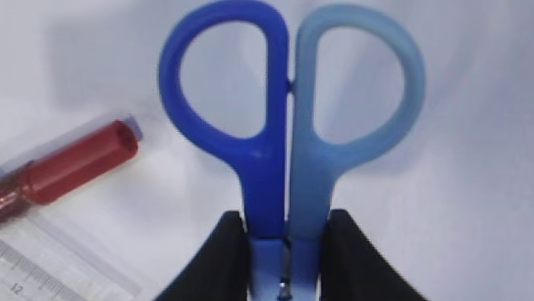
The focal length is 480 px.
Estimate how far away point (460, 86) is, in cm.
14.4
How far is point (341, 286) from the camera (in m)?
0.092
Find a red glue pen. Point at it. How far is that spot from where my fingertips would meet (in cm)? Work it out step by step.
Where the fingertips would meet: at (281, 224), depth ≈ 12.1 cm
Red glue pen: at (43, 180), depth ≈ 14.2 cm
Forward = object depth - fingertip depth = 14.2 - 12.1 = 2.1 cm
Right of the fingertips ≈ -7.0 cm
Down from the fingertips ≈ -0.9 cm
Total distance = √(forward² + right² + down²) = √(2.1² + (-7.0)² + (-0.9)²) = 7.4 cm
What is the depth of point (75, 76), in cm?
14.5
